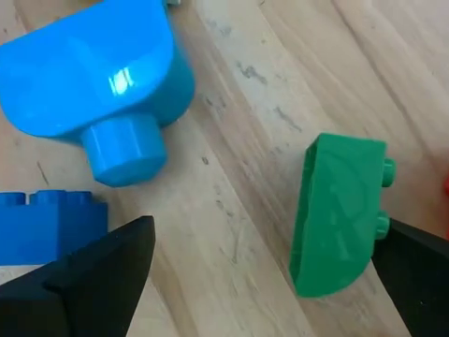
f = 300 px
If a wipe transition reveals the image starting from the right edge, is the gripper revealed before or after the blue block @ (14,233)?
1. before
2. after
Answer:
1
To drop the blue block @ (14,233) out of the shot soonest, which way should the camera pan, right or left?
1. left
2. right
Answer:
2
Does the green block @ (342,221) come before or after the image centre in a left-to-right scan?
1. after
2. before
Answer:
1
